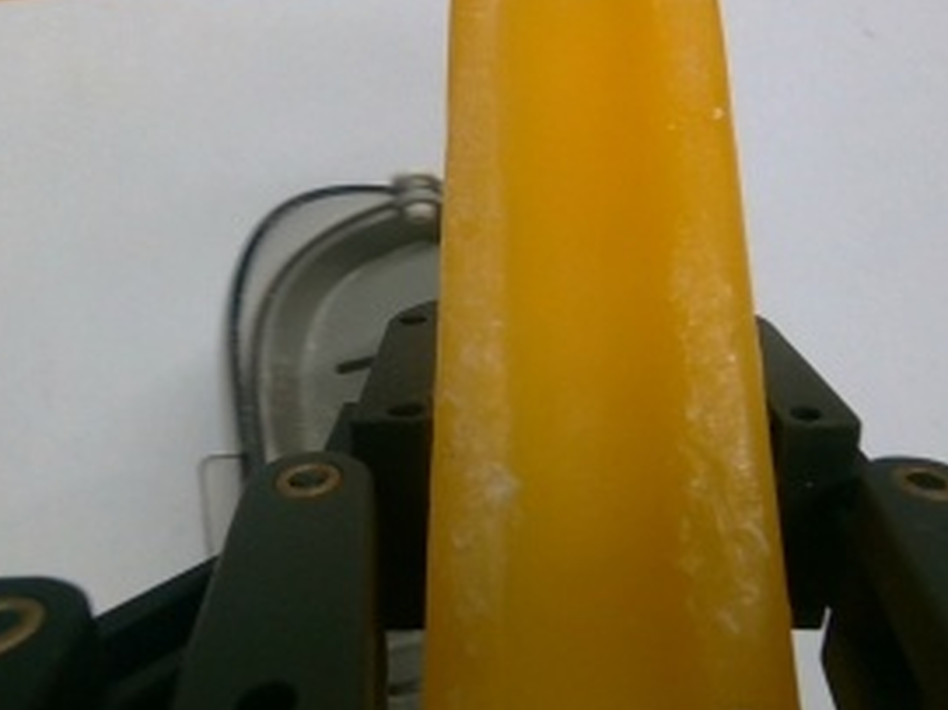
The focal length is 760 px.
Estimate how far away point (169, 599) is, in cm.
7.2
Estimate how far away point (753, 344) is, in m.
0.078
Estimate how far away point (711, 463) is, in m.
0.073
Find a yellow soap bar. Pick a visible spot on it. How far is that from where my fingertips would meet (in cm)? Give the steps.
Where the fingertips would meet: at (558, 348), depth ≈ 10.8 cm
Yellow soap bar: at (610, 690), depth ≈ 6.7 cm
Ahead = object depth - fingertip depth = 6.7 - 10.8 = -4.1 cm
Right of the fingertips ≈ 0.3 cm
Down from the fingertips ≈ 3.2 cm
Total distance = √(ahead² + right² + down²) = √((-4.1)² + 0.3² + 3.2²) = 5.2 cm
